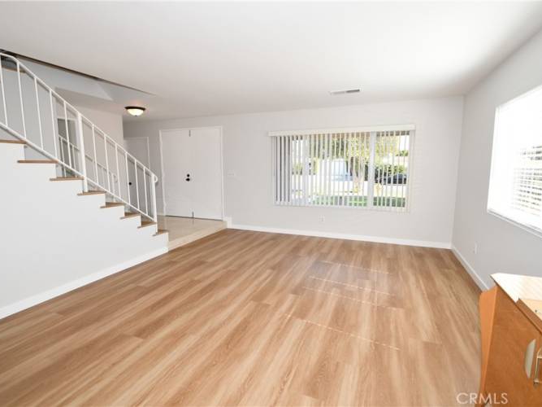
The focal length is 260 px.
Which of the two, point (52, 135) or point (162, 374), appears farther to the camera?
point (52, 135)

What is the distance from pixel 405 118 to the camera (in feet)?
14.9

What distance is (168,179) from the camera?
21.7 ft

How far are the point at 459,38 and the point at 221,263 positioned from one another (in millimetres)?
3634

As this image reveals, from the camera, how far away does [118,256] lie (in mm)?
3515

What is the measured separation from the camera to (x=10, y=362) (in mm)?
1870

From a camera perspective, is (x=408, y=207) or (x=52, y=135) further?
(x=408, y=207)

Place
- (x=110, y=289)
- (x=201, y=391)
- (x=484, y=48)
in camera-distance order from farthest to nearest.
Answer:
1. (x=110, y=289)
2. (x=484, y=48)
3. (x=201, y=391)

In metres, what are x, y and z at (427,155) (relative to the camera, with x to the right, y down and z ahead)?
(2.62, -0.81, 4.49)

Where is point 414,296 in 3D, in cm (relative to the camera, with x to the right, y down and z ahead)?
(155, 101, 290)

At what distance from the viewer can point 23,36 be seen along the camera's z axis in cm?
228

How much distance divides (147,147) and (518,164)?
22.8 ft

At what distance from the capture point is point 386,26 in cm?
212

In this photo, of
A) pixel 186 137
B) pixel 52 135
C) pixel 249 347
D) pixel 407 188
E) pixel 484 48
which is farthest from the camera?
pixel 186 137

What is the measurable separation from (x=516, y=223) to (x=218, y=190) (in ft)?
16.7

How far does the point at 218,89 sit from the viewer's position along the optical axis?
12.6ft

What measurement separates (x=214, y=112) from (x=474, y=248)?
4994mm

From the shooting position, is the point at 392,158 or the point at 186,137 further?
the point at 186,137

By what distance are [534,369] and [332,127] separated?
448cm

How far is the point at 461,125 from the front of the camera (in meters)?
4.26

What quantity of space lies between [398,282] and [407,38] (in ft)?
8.52

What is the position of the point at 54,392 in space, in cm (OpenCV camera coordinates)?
(-134, 117, 161)

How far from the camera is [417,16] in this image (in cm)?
198
